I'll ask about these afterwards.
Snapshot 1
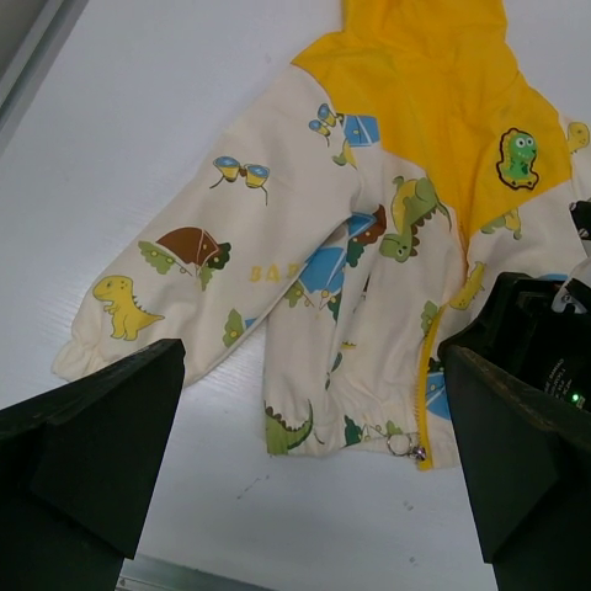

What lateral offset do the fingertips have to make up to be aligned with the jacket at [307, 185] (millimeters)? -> Compared with the fingertips, the jacket at [307, 185] sits off to the side by 14 mm to the left.
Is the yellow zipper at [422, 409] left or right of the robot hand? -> From the hand's current position, the yellow zipper at [422, 409] is to the right.
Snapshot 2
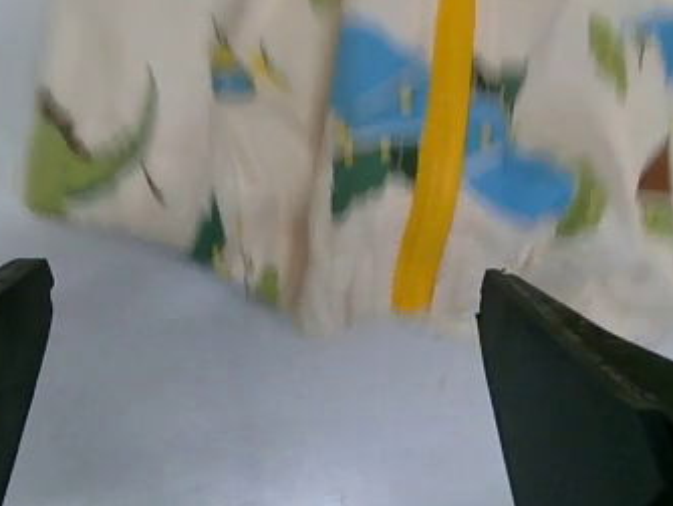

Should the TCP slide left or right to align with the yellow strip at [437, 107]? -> Horizontally, the yellow strip at [437, 107] is offset from the gripper to the right.
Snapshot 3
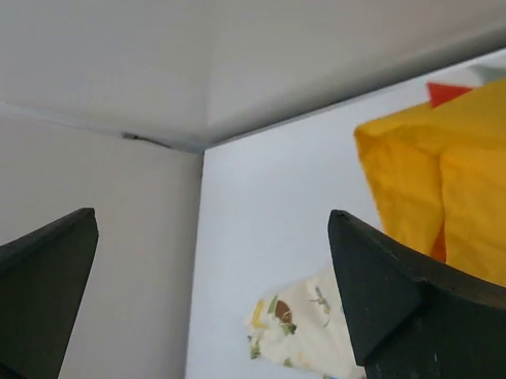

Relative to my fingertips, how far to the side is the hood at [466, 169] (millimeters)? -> Lining my fingers up with the hood at [466, 169] takes a sideways move of 253 mm to the right.
